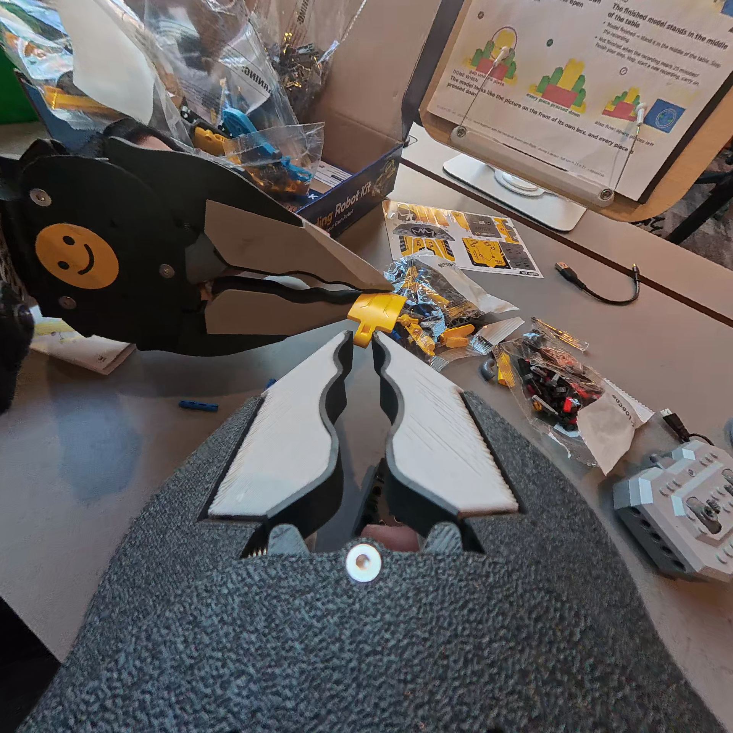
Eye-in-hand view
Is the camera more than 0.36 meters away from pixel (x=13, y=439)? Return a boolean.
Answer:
false
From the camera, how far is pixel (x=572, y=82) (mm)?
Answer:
354 millimeters
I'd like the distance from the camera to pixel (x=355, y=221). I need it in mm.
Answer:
365 millimeters
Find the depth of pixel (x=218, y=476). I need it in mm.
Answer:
70 millimeters
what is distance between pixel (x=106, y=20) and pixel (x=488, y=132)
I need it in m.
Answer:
0.381 meters
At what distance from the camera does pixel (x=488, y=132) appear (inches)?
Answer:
15.3 inches
